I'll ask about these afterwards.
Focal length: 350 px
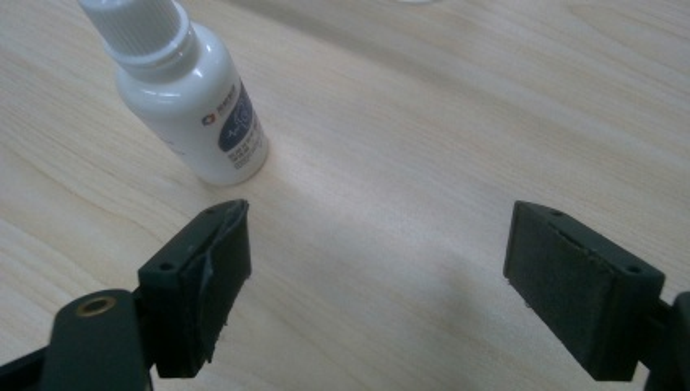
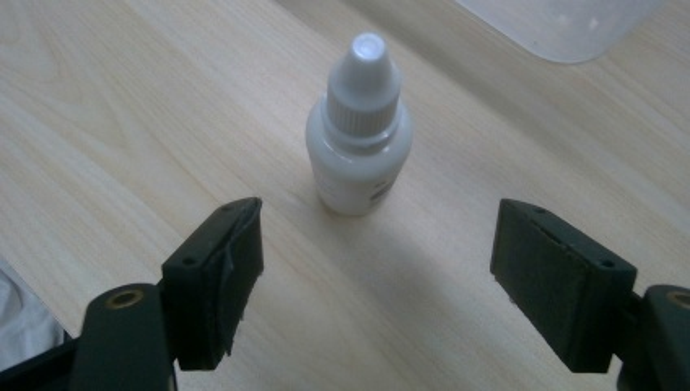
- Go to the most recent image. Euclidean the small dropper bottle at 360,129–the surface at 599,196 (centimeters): 12
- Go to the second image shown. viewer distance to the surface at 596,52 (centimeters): 16
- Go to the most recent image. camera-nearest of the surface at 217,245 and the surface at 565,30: surface at 217,245
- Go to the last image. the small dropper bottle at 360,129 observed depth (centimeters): 8
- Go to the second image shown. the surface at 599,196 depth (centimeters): 15
